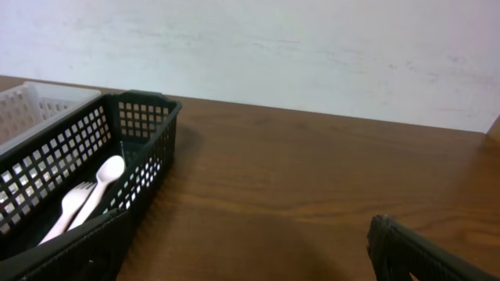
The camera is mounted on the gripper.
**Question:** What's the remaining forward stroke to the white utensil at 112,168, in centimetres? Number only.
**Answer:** 23.5

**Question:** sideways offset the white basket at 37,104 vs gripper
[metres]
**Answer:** left by 0.321

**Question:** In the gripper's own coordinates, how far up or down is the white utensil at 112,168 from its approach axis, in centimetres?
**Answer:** down by 11.6

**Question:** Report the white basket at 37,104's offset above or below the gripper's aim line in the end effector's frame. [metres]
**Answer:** down by 0.038

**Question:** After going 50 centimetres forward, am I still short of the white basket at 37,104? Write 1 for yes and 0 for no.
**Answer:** 0

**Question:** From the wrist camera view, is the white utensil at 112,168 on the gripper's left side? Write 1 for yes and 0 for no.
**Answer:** 1

